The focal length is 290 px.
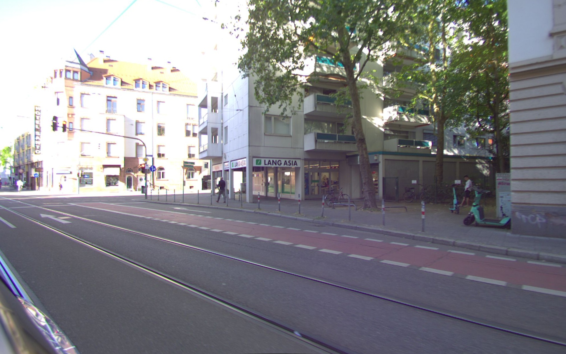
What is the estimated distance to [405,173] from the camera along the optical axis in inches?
850

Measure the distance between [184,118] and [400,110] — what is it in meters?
36.4

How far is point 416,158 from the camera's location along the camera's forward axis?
22135mm

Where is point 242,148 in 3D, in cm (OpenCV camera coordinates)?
(-269, -196, 2187)

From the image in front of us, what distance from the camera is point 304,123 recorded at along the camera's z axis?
2290 cm

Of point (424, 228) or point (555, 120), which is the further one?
point (424, 228)

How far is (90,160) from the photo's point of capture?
4387 centimetres

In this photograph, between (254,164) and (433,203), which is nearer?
(433,203)

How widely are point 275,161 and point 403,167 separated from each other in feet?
30.7

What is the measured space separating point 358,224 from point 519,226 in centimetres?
446

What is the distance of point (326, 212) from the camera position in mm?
14327

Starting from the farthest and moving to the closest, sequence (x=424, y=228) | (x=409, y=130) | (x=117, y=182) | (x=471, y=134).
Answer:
(x=117, y=182), (x=471, y=134), (x=409, y=130), (x=424, y=228)

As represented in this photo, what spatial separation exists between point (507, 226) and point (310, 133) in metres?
16.0

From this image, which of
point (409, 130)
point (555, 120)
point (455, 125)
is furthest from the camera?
point (409, 130)

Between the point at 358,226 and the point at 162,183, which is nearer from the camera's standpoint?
the point at 358,226

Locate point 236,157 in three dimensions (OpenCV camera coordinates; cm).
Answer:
(-334, -146, 2326)

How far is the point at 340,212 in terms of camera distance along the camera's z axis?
1393 centimetres

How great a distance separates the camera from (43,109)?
47.9 meters

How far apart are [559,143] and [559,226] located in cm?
202

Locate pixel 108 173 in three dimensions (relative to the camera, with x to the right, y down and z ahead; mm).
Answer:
(-25392, -367, 43937)

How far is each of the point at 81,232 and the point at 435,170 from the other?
2030 centimetres

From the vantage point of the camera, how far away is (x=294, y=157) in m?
22.2

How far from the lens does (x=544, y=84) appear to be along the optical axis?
766 cm
